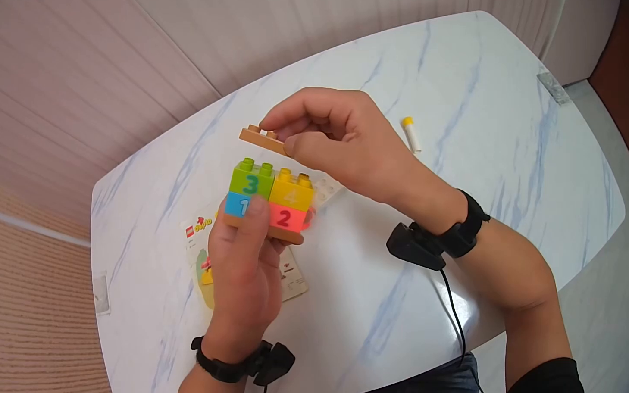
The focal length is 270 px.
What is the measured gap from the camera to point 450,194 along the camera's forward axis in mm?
199

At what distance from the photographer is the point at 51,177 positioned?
0.498m

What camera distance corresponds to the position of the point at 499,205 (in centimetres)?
32.9

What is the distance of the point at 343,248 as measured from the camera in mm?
366

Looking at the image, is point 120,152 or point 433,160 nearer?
point 433,160

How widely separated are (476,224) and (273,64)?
50.9 cm

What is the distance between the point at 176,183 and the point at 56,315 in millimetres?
692

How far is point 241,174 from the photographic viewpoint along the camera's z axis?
19.4 cm

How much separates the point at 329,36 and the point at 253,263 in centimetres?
53.2

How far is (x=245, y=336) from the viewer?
0.211m

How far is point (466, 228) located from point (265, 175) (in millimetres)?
174

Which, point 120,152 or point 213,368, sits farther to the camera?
point 120,152

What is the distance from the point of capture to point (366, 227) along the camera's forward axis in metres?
0.366

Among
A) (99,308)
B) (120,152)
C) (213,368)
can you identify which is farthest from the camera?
(120,152)

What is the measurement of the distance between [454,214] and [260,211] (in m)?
0.156

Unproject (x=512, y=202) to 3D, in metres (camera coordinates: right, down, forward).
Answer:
(0.303, 0.006, 0.319)

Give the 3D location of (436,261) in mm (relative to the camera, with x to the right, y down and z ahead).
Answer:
(131, 67, 256)

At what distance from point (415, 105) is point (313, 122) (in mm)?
268

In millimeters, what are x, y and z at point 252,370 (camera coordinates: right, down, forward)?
(-61, 185, 232)

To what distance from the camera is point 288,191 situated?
0.663ft

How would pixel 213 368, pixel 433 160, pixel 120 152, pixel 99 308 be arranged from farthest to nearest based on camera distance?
pixel 120 152
pixel 99 308
pixel 433 160
pixel 213 368

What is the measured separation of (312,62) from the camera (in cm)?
49.8
